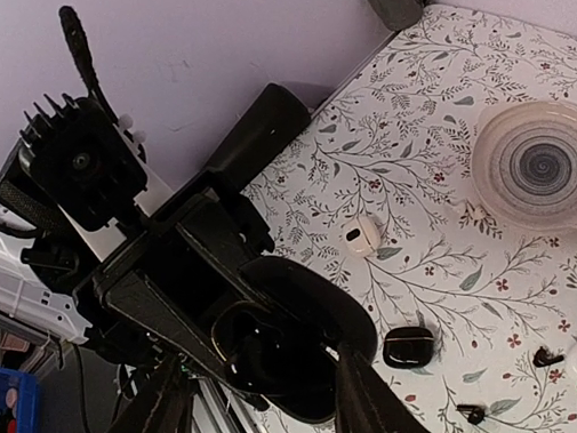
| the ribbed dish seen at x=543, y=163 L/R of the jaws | Right |
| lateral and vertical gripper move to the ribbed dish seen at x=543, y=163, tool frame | Right: 33.8 cm; down: 6.5 cm |
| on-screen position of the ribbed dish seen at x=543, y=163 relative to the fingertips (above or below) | Above |
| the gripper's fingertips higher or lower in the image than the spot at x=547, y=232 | Lower |
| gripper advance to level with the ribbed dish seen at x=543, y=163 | 27.8 cm |
